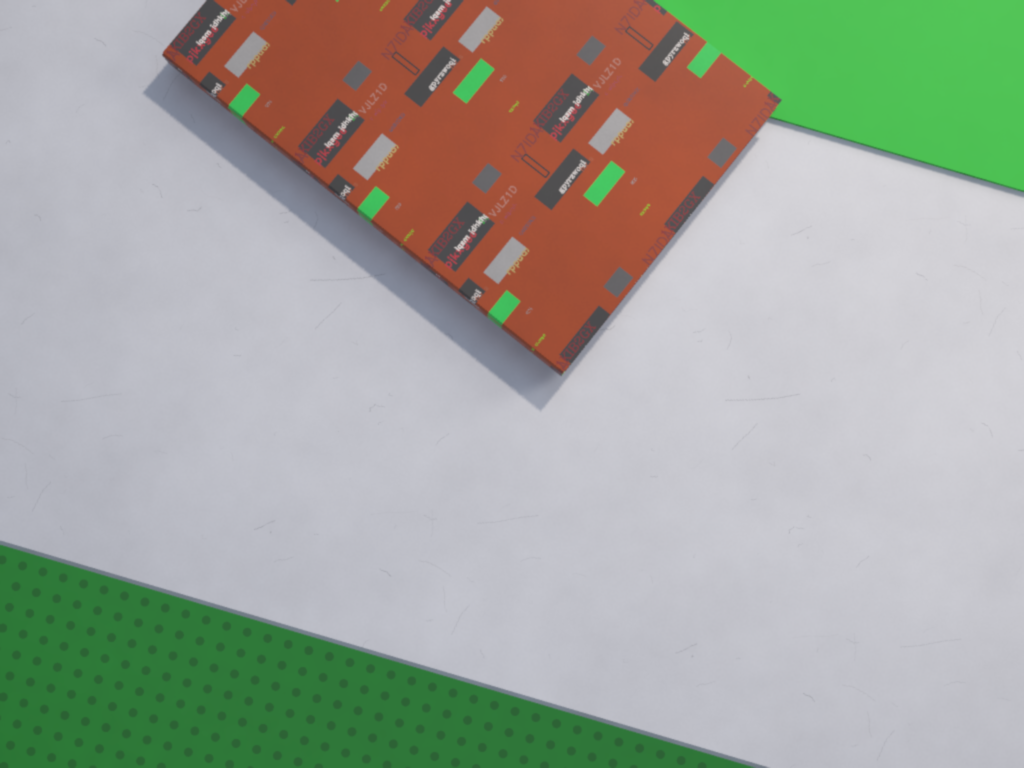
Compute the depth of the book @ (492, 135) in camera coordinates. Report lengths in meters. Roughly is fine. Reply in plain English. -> Along the camera's viewing axis, the book @ (492, 135) is 0.53 m out.
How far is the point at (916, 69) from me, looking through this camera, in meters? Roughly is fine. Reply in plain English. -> In camera coordinates, the point at (916, 69) has a depth of 0.55 m.
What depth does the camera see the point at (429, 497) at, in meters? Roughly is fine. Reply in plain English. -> The z-distance from the camera to the point at (429, 497) is 0.54 m.
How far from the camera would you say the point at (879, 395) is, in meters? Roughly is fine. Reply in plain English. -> From where the picture was taken, the point at (879, 395) is about 0.54 m away.
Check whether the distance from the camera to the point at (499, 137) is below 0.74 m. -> Yes.
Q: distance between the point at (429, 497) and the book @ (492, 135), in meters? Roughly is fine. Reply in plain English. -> Between the point at (429, 497) and the book @ (492, 135), the distance is 0.15 m.
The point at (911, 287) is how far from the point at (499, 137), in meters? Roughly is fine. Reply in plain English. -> A straight line from the point at (499, 137) to the point at (911, 287) would be 0.19 m long.
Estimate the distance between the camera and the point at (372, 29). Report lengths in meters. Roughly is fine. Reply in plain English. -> The estimated depth of the point at (372, 29) from the camera is 0.54 m.
